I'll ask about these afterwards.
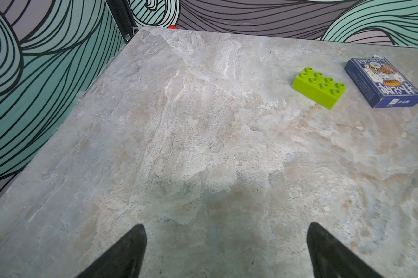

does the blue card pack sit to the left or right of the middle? right
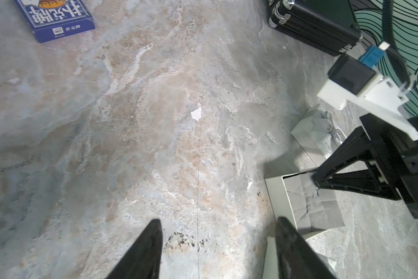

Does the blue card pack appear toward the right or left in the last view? left
